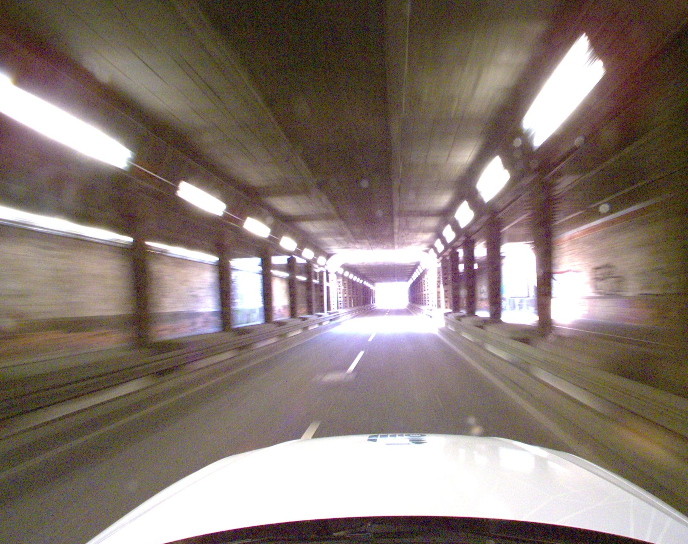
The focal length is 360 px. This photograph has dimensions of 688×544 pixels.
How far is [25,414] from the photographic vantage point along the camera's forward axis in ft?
15.0

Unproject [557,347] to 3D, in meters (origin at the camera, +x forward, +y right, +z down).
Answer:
(4.81, 3.13, 1.08)

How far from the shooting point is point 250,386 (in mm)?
6981

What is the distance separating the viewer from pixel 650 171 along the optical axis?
3258mm

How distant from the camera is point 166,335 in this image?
18117 mm

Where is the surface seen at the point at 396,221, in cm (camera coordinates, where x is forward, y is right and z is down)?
(1506, 231, -206)

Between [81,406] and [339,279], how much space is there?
27.0 m

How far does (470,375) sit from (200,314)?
17702 mm

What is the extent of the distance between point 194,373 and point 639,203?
15074 millimetres

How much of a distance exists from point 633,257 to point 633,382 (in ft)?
37.7

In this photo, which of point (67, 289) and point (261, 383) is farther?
point (67, 289)

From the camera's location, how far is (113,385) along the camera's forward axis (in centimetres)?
587

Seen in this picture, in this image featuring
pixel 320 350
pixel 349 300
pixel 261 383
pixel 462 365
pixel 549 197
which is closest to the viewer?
pixel 549 197

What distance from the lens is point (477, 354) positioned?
8.19 m

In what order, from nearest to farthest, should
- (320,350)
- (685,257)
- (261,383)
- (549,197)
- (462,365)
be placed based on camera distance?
(685,257) < (549,197) < (261,383) < (462,365) < (320,350)

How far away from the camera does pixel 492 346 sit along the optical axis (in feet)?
27.3

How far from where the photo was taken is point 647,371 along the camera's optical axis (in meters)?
3.65

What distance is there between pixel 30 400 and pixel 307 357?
245 inches

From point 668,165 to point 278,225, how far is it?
42.8 feet

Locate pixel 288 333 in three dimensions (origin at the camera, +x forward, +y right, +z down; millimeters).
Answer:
(14906, -2137, 2515)

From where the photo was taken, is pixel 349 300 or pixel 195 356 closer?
pixel 195 356

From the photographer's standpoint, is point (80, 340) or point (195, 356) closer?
point (195, 356)

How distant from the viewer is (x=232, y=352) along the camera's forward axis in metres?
9.95
